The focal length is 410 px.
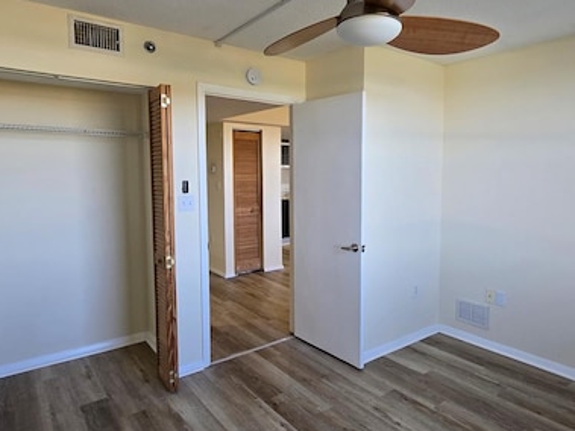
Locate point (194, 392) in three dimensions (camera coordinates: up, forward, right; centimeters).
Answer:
(-121, 301, -62)

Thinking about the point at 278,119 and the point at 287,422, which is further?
the point at 278,119

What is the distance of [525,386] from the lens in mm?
2808

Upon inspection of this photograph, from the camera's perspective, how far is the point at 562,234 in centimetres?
284

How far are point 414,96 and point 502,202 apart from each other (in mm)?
1135

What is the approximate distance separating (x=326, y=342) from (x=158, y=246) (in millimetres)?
1543

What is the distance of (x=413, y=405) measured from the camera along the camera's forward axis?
2.67m

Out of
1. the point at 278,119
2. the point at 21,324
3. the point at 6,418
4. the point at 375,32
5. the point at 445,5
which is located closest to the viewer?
the point at 375,32

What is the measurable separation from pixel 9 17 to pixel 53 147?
1.10 metres

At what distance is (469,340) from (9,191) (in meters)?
3.83

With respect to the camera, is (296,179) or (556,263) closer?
(556,263)

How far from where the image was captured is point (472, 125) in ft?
11.0

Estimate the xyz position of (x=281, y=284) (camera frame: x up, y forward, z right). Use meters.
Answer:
(-0.90, 5.56, -0.05)

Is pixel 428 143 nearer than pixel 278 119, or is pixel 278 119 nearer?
pixel 428 143

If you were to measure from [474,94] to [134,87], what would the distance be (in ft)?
8.70

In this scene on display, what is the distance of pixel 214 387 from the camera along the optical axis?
10.0 feet

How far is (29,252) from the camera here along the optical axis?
337 centimetres

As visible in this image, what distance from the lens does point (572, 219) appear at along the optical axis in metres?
2.77

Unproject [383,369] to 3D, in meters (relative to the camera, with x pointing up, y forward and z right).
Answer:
(-1.18, 3.17, 0.75)

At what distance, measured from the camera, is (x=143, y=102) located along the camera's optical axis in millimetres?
3528

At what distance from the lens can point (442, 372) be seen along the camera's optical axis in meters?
3.06

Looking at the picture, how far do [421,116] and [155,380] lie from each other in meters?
2.92

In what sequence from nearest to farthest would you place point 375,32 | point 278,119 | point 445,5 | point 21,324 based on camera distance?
1. point 375,32
2. point 445,5
3. point 21,324
4. point 278,119
